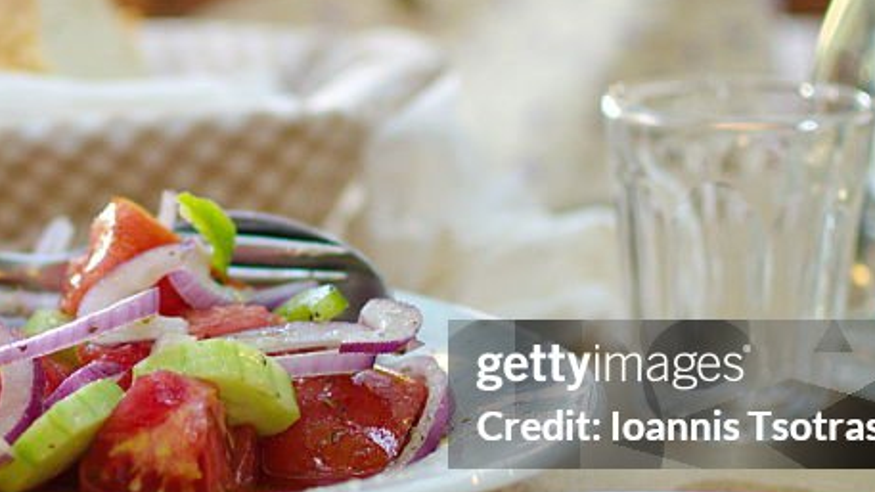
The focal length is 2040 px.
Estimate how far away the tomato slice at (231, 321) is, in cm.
59.3
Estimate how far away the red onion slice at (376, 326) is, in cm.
60.6
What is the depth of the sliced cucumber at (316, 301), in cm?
62.4
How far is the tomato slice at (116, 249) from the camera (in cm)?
60.8
